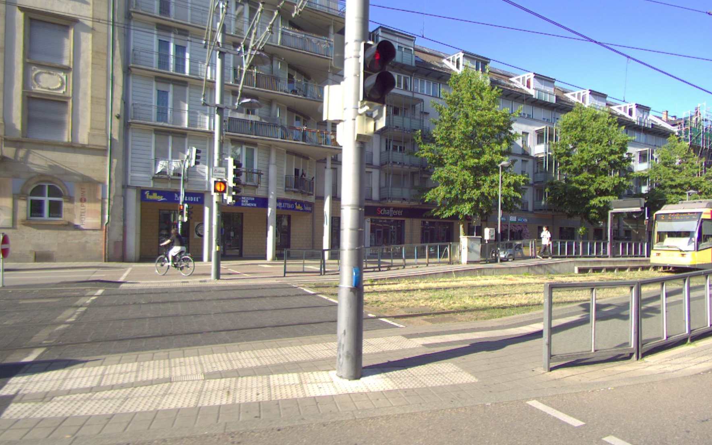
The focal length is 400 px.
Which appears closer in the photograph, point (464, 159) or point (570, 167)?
point (464, 159)

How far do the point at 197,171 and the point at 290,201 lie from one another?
642 cm

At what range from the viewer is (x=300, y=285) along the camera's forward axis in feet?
39.0

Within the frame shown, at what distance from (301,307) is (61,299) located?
17.1 feet

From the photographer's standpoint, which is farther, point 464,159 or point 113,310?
point 464,159

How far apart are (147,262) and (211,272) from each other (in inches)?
300

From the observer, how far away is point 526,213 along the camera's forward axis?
4045 cm

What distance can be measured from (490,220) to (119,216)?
3059cm

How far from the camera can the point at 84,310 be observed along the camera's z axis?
7499mm

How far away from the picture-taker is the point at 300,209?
92.2 feet

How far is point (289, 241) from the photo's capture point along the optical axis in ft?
95.7

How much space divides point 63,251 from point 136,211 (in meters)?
3.73

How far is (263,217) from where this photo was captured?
93.1ft

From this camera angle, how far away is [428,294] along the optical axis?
33.7 feet

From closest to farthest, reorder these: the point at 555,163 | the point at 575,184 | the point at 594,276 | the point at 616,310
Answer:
the point at 616,310 < the point at 594,276 < the point at 575,184 < the point at 555,163

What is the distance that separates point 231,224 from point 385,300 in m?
20.9

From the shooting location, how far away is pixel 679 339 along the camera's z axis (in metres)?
5.35

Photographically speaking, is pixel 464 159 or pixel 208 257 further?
pixel 464 159

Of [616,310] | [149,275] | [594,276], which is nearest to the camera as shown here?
[616,310]

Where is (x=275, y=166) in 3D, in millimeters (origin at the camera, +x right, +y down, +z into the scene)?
(-5149, -3453, 25752)

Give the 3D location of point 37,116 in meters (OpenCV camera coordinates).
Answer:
(-15.35, -4.90, 19.62)

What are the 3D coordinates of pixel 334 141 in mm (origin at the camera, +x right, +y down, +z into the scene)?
(-227, -816, 4189)

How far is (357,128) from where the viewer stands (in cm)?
391
